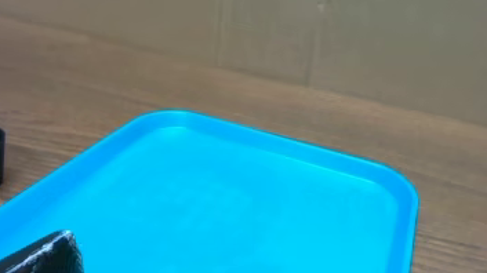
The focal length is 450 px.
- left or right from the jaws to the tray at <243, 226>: left
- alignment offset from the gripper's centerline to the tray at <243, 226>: left by 1.6 in and down by 7.2 in
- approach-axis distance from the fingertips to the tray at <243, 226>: 8.5 in
